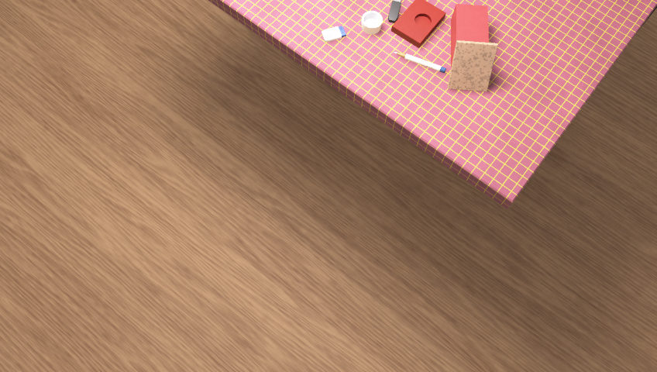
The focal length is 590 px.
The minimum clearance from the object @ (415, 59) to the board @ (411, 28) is 0.021 metres.
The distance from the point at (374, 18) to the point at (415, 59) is 0.100 metres.
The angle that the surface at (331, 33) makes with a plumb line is 89°.
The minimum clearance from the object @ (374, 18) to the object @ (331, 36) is 0.029 metres.
